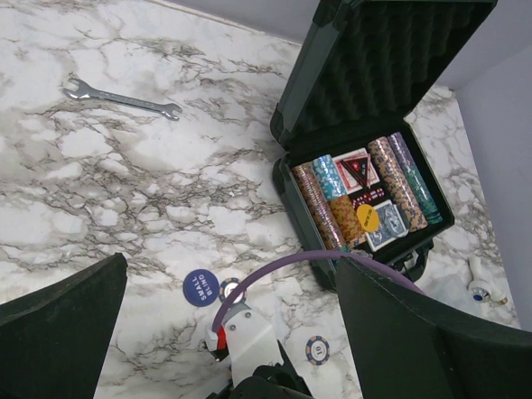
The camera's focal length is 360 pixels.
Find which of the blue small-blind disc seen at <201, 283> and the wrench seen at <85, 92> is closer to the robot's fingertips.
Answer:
The blue small-blind disc.
